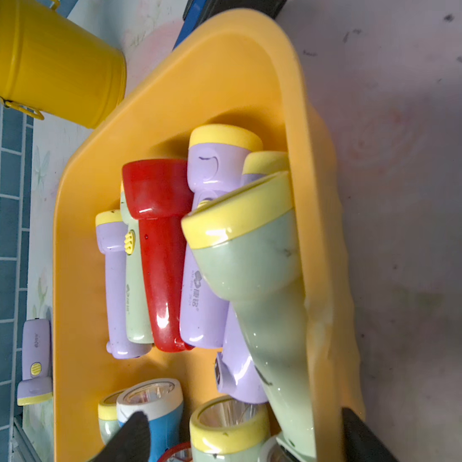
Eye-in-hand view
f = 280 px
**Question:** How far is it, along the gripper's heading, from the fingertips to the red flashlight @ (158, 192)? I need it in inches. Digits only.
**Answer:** 4.3

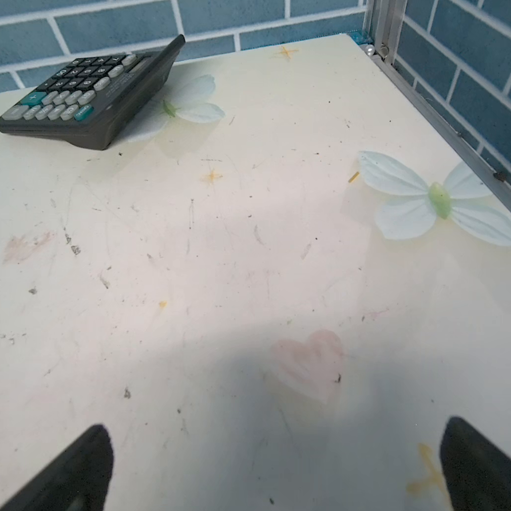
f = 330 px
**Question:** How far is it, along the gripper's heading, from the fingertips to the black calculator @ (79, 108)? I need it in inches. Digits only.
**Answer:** 9.2

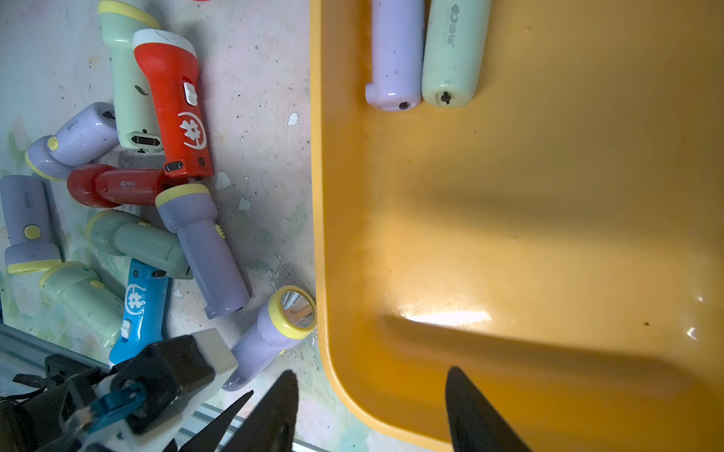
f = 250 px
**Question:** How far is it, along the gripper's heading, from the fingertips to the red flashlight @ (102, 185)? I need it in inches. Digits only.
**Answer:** 7.7

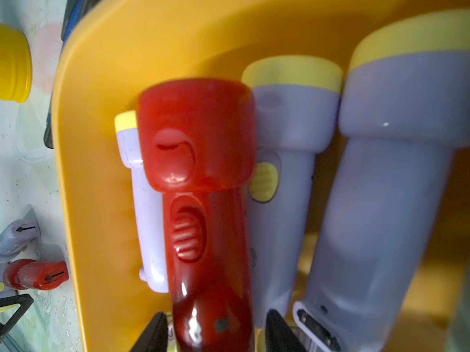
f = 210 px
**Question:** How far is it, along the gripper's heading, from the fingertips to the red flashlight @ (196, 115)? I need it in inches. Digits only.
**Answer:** 0.4

